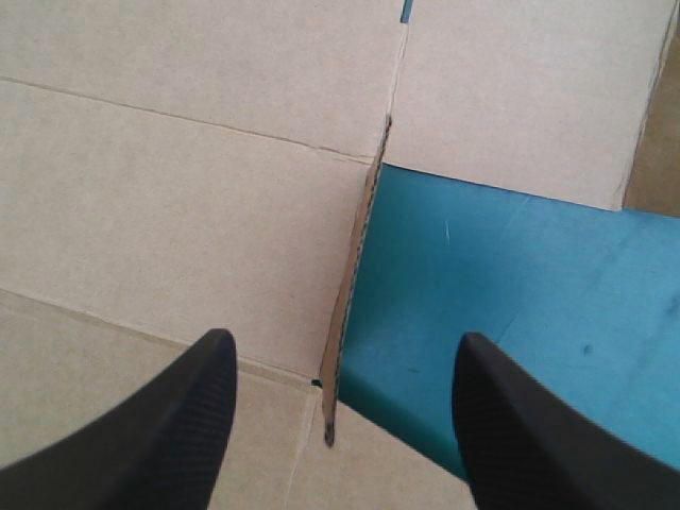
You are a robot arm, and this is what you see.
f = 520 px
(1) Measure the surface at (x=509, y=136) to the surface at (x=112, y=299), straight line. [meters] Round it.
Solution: I get 0.20 m.
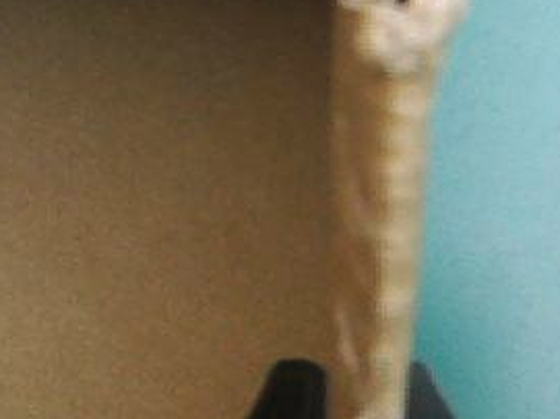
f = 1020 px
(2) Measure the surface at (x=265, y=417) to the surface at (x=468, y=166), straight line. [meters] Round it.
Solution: I get 0.16 m.
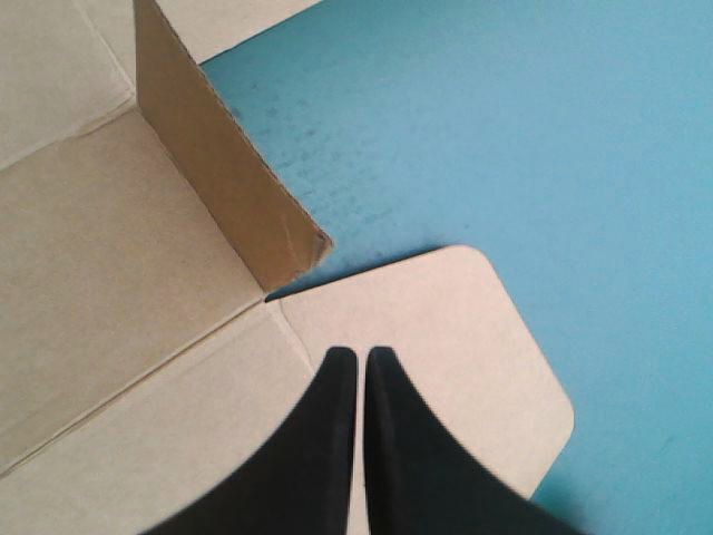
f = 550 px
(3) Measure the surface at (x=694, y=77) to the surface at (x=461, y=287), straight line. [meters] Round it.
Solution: I get 0.18 m.
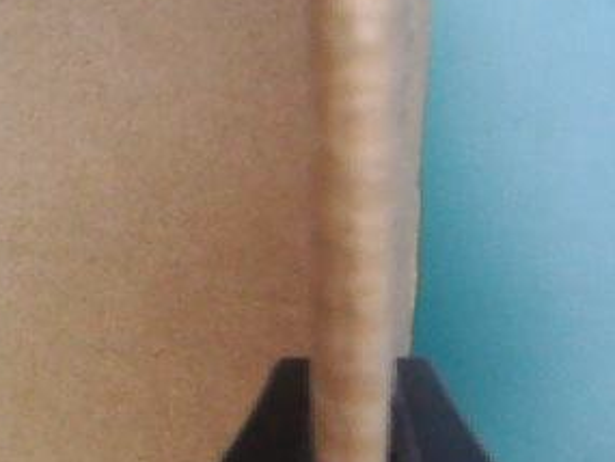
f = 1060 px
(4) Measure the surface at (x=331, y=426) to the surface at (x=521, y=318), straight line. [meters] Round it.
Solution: I get 0.21 m.
